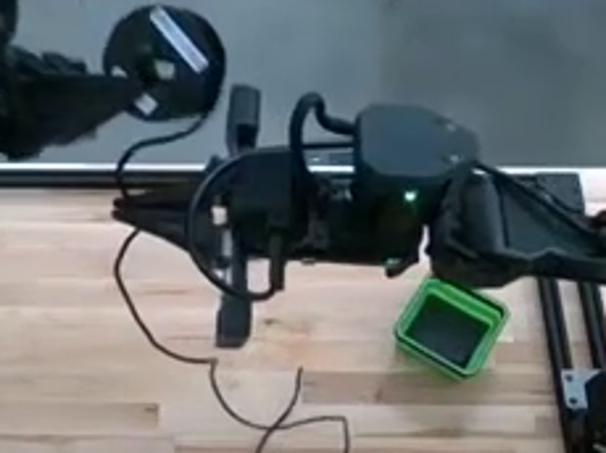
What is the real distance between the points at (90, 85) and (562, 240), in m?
0.345
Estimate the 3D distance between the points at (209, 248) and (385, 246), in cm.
12.2
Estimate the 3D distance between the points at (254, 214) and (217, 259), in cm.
6.8
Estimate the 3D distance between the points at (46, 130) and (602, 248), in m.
0.396
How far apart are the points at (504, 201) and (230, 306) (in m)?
0.209
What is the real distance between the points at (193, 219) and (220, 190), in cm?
2.7
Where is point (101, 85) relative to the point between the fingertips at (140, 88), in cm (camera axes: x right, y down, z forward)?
-2.3, -0.1, -0.4
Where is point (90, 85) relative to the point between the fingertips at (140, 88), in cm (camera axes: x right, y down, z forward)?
-2.9, -0.1, -0.4
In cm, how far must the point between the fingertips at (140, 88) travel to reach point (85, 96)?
3.3
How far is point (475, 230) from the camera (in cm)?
56.9
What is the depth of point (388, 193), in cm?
51.4
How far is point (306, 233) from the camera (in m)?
0.518
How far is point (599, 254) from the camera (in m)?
0.597
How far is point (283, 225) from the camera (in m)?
0.509
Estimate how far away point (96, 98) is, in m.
0.498
